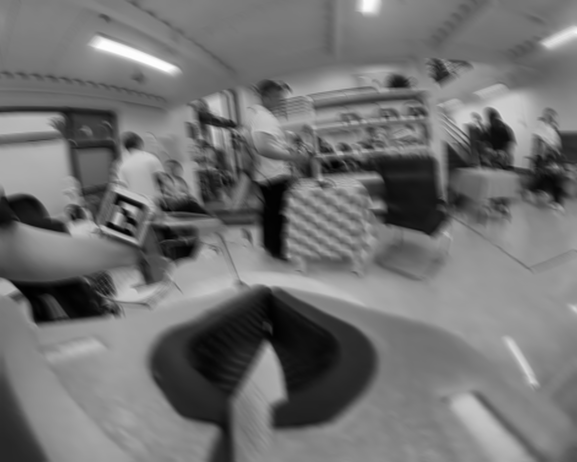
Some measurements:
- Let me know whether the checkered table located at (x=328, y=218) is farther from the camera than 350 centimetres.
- No.
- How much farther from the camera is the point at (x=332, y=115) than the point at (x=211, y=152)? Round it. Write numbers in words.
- Two hundred twenty-six centimetres.
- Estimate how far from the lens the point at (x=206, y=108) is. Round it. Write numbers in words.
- Four hundred sixty-six centimetres.
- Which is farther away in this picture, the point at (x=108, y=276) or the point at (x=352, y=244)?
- The point at (x=352, y=244).
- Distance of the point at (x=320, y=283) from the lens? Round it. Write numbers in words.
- Fifty-five centimetres.
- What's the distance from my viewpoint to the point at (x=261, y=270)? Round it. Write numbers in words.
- One hundred ninety-four centimetres.
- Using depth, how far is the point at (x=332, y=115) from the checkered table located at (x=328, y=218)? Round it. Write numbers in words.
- Seven hundred nine centimetres.
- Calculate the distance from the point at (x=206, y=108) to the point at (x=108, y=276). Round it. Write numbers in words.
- Five hundred seventy-seven centimetres.
